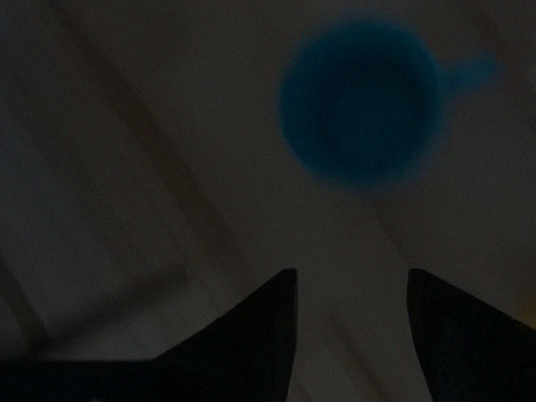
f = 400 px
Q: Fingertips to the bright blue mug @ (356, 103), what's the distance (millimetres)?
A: 208mm
